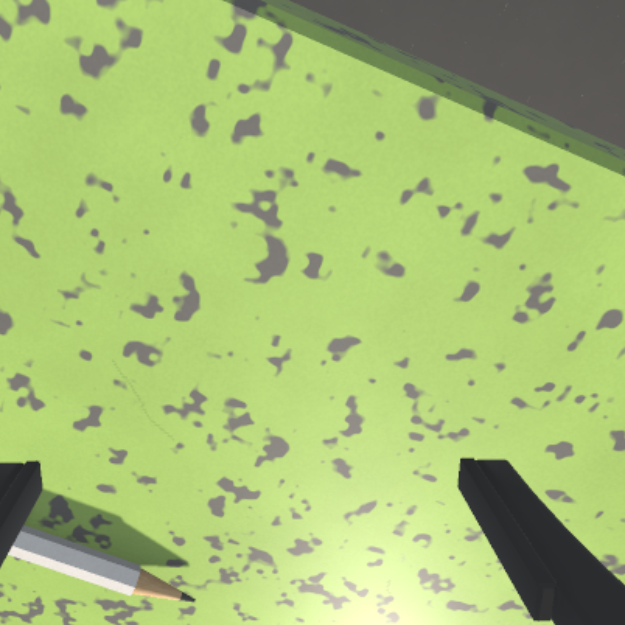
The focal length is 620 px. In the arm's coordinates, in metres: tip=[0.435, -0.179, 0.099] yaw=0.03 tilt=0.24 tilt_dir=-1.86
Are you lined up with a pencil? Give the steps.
Pencil: pixel (27, 543)
Going straight down, the gripper lands at: (258, 381)
Gap right in the image ≈ -0.059 m
Gap up in the image ≈ -0.050 m
Image right, in the arm's axes = (cos(yaw), sin(yaw)) = (cos(0.03), sin(0.03)) = (1.000, 0.030)
Image up, in the arm's axes = (-sin(yaw), cos(yaw)) = (-0.030, 1.000)
Move = gap right × image right + gap up × image up = -0.059 × (1.000, 0.030) + (-0.050) × (-0.030, 1.000) = (-0.057, -0.052) m
Goal = tip + move = (0.435, -0.179) + (-0.057, -0.052) = (0.378, -0.231) m
Distance to move = √((-0.057)² + (-0.052)²) = 0.077 m
Lined up (within 0.02 m)? 0.077 ≥ 0.02, so no
